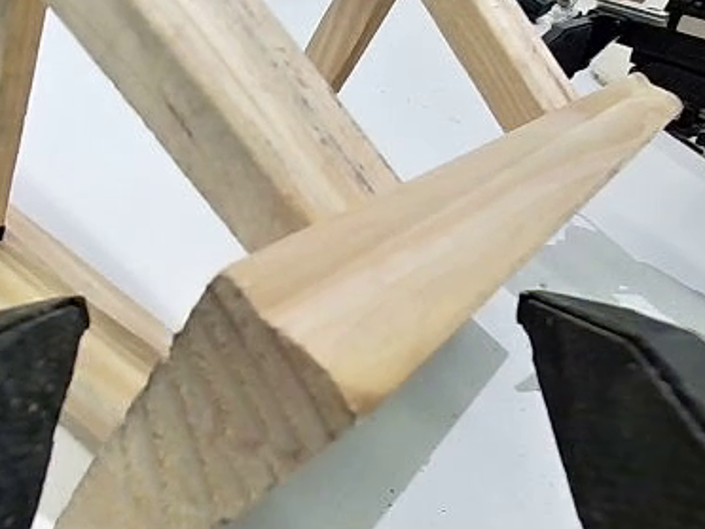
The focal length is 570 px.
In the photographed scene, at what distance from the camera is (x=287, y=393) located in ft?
0.24

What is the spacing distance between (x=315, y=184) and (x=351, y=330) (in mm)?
40

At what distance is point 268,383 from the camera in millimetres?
75

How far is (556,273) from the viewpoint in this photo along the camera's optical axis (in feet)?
1.30

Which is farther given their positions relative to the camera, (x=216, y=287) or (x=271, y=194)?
(x=271, y=194)

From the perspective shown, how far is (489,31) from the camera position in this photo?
0.797ft

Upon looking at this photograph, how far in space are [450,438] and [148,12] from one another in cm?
20.4

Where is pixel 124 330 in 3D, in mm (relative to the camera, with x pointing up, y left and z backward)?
(-23, 80, -196)

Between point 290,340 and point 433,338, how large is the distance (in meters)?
0.02

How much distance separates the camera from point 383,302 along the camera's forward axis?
82mm

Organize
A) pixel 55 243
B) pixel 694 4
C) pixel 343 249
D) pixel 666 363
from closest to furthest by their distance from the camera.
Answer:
pixel 666 363 < pixel 343 249 < pixel 55 243 < pixel 694 4

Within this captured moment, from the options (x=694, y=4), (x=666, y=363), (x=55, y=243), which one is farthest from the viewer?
(x=694, y=4)

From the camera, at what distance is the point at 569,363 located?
0.288ft

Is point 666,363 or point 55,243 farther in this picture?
point 55,243

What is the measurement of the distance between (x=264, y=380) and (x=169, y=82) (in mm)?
61

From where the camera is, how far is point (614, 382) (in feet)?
0.24

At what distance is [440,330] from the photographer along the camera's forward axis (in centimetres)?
8.1

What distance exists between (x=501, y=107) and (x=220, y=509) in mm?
210

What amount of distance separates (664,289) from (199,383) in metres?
0.45

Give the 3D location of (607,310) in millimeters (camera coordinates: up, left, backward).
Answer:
(-7, -38, -88)

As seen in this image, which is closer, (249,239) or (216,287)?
(216,287)

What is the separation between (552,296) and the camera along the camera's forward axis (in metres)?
0.10

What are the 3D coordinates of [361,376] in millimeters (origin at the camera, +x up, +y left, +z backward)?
(-14, -1, -69)
